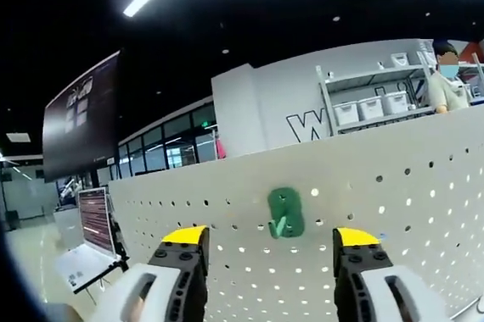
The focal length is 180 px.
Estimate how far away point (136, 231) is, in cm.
21.5
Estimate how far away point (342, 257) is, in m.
0.075
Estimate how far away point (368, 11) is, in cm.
163.5
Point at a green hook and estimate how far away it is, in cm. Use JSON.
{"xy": [284, 212], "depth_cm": 13.7}
